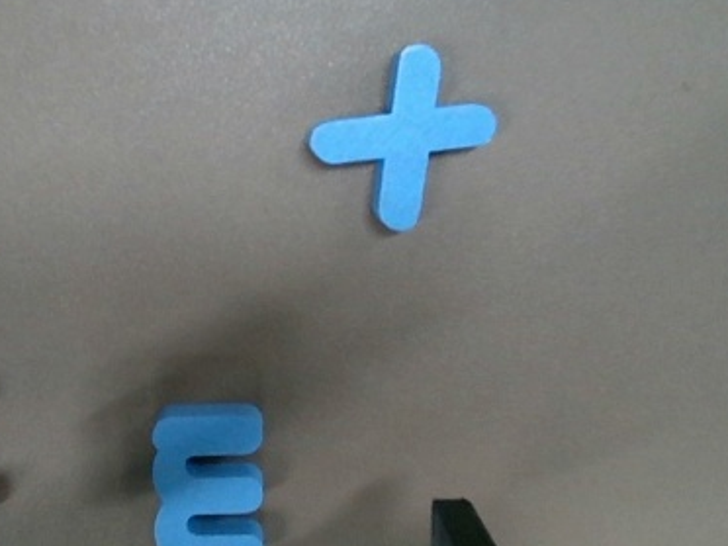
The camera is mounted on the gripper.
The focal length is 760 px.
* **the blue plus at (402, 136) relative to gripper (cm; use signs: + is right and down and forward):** +4, -8, +0
